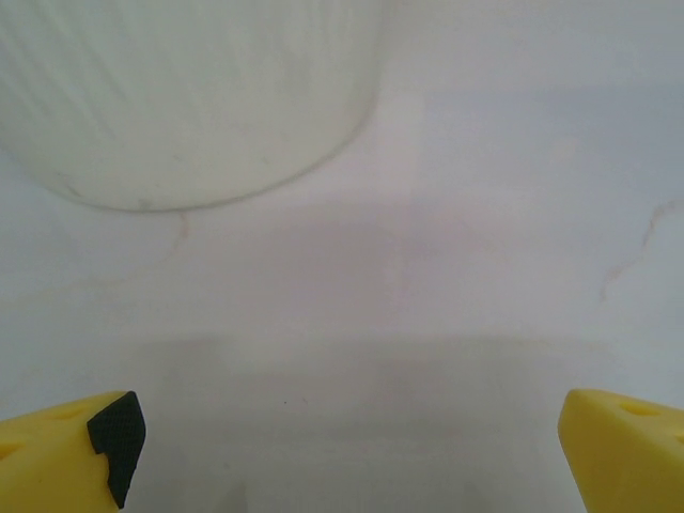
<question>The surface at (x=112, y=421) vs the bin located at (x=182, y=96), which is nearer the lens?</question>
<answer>surface at (x=112, y=421)</answer>
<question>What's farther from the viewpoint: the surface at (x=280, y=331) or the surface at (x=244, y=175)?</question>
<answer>surface at (x=244, y=175)</answer>
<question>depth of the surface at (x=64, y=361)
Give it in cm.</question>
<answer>15.4</answer>
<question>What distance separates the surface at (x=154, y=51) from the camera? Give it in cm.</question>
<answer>14.0</answer>
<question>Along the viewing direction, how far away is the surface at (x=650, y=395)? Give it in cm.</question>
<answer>14.1</answer>
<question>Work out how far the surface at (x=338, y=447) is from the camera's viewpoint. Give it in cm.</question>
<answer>13.4</answer>
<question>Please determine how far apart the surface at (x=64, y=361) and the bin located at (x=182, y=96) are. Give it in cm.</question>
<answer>10.8</answer>
